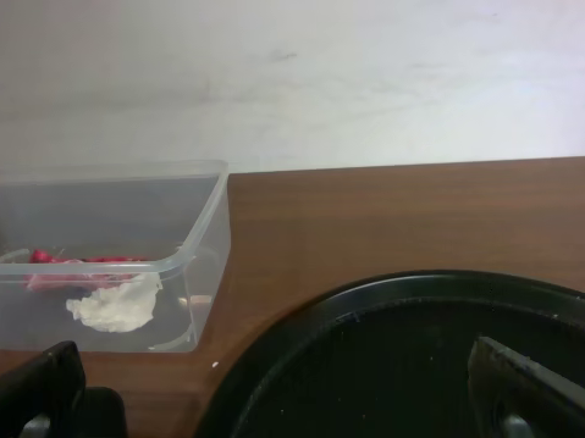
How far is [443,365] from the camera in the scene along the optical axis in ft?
0.94

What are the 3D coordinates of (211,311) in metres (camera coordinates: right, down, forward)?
(-0.074, 0.085, 0.361)

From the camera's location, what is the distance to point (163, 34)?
21.27 inches

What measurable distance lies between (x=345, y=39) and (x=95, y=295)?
441mm

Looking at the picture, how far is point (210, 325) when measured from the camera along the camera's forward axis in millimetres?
347

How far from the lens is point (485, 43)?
1.753 feet

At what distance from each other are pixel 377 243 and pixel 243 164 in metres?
0.28

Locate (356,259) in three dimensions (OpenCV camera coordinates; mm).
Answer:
(66, 42, 417)

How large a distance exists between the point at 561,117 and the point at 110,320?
25.16 inches

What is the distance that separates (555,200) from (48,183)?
61.1 cm

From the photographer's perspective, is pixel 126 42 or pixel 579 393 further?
pixel 126 42

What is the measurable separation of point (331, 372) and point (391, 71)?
0.43 meters

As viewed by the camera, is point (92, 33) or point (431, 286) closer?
point (431, 286)

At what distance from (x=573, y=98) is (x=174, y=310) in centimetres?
60.2

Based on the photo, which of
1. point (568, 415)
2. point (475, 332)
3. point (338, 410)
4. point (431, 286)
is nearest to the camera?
point (568, 415)

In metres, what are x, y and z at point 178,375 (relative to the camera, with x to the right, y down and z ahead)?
(-0.088, 0.120, 0.301)

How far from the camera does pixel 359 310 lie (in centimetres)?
34.0

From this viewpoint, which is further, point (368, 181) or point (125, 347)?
point (368, 181)

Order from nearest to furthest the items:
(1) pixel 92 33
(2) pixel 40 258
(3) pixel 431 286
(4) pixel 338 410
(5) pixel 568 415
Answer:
(5) pixel 568 415 < (4) pixel 338 410 < (3) pixel 431 286 < (2) pixel 40 258 < (1) pixel 92 33

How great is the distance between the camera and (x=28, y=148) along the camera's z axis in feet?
2.07

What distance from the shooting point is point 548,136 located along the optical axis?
0.59 m

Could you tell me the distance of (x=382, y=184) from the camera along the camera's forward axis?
567mm

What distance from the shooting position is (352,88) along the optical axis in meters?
0.57
